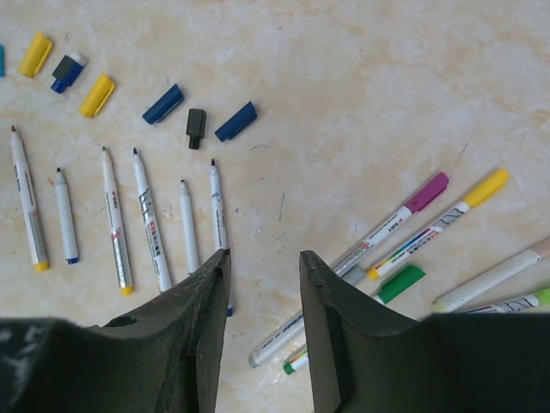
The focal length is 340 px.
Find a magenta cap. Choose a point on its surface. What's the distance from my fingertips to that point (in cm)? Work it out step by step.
Where the fingertips would meet: at (266, 255), depth ~ 14.9 cm
Magenta cap: at (432, 189), depth ~ 27.8 cm
Ahead = object depth - fingertip depth = 27.8 - 14.9 = 12.9 cm
Right of the fingertips ~ 13.4 cm
Down from the fingertips ~ -3.6 cm
Distance = sqrt(ahead**2 + right**2 + down**2) = sqrt(12.9**2 + 13.4**2 + (-3.6)**2) = 18.9 cm
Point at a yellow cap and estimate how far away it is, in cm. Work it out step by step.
Pixel: (39, 51)
Edge pixels: (25, 76), (46, 37)
Size in the image = sqrt((46 - 25)**2 + (76 - 37)**2) = 44 px
Physical size ~ 4.0 cm
Distance = focal length * physical size / size in the image = 340 * 4.0 / 44 = 30.9 cm
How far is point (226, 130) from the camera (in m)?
0.29
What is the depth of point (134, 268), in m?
0.30
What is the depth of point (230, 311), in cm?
28.8
